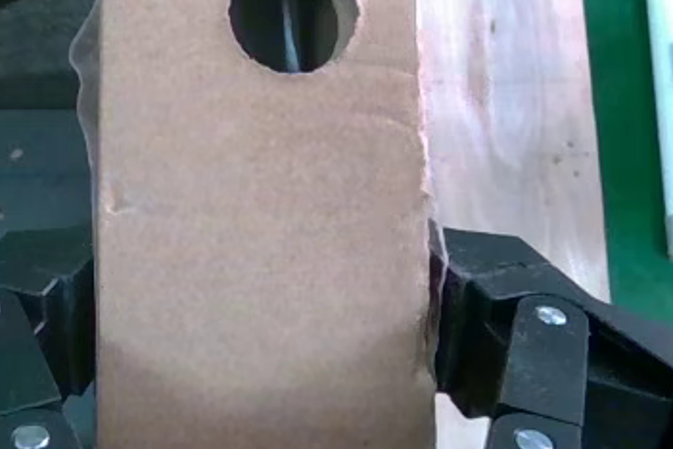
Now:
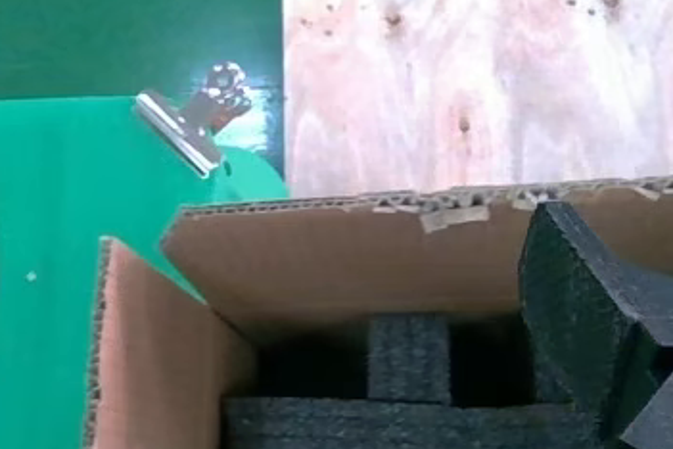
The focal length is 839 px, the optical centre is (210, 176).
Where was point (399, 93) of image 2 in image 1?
out of view
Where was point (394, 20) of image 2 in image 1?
out of view
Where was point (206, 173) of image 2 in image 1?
out of view
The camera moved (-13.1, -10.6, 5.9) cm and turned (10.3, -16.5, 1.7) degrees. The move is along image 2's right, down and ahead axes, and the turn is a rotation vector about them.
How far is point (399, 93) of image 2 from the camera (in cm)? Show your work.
Match in image 1: out of view, so can't triangulate
Depth by eye ≈ 51.8 cm
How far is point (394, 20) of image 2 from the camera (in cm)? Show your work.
Match in image 1: out of view, so can't triangulate
Depth by eye ≈ 53.2 cm
